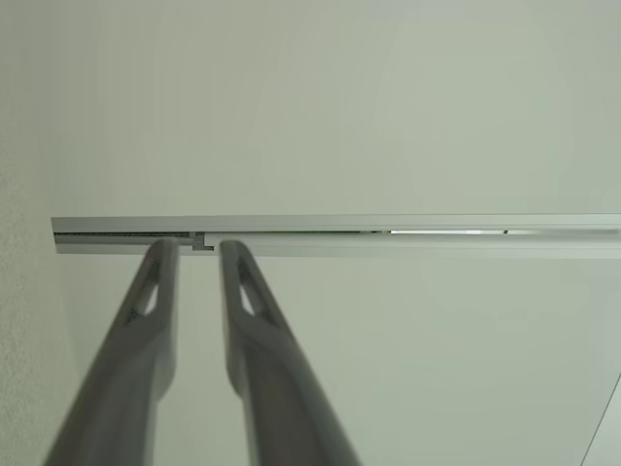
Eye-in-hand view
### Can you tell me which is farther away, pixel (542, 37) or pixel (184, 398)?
pixel (184, 398)

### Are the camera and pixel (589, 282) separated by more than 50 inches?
Nope

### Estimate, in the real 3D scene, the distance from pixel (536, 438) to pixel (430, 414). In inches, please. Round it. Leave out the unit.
8

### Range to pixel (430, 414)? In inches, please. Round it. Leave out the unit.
35

